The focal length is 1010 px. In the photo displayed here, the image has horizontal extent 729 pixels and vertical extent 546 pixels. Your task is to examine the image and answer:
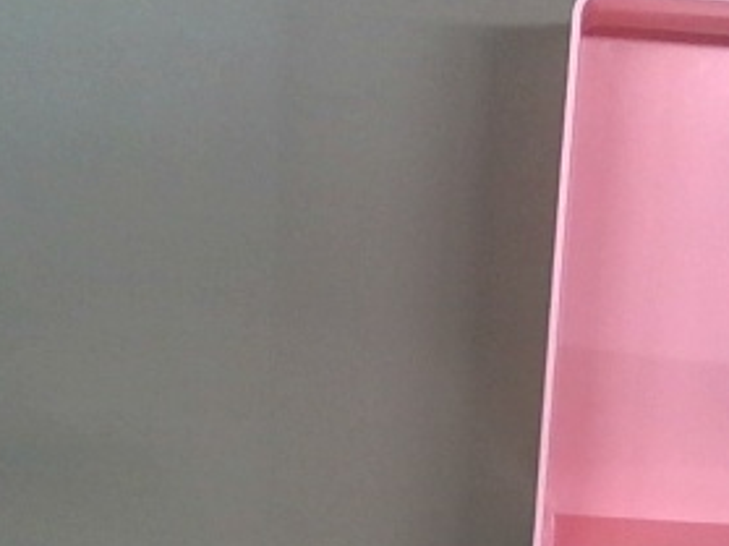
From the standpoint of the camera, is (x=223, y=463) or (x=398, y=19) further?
(x=223, y=463)

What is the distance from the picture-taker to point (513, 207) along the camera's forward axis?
59.6 centimetres

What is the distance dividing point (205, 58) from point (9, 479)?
0.29 meters

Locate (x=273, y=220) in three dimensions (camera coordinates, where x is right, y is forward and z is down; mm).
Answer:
(-52, 618, -30)

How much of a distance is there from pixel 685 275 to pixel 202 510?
0.34m

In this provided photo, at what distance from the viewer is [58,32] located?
619 mm

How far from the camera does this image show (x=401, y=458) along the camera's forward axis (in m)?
0.63

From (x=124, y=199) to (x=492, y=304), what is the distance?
8.89 inches

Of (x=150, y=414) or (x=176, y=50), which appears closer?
(x=176, y=50)

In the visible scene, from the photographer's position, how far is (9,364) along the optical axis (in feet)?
2.16

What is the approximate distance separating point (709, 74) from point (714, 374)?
7.03 inches

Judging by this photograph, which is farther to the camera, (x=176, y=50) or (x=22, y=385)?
(x=22, y=385)

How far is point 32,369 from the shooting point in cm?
65.6

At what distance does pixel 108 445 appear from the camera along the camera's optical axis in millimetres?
657

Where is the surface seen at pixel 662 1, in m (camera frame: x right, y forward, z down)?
(0.145, 0.487, -0.132)

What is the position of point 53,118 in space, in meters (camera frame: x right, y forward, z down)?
(-0.176, 0.627, -0.087)

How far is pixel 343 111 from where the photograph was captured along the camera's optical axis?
0.60 meters

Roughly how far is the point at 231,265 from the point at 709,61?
304 millimetres

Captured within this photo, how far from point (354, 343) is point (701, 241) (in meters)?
0.22

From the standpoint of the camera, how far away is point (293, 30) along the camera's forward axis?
23.57 inches

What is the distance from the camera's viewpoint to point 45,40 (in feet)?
2.04
